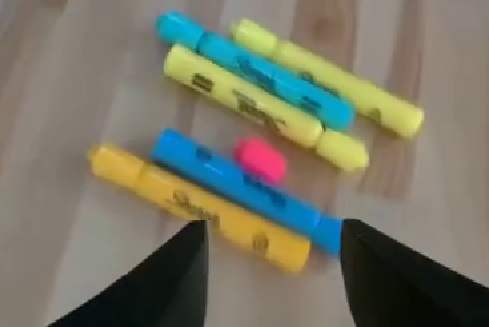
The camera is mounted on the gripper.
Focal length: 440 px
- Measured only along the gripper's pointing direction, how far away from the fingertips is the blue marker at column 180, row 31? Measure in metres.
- 0.160 metres.
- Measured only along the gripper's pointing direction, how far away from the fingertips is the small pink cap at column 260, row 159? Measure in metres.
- 0.120 metres.
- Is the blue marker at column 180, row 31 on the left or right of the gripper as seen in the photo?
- Left.
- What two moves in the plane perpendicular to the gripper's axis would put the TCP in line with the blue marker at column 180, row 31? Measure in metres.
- Left: 0.046 metres / up: 0.043 metres.
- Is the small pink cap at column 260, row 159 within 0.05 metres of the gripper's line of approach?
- Yes.
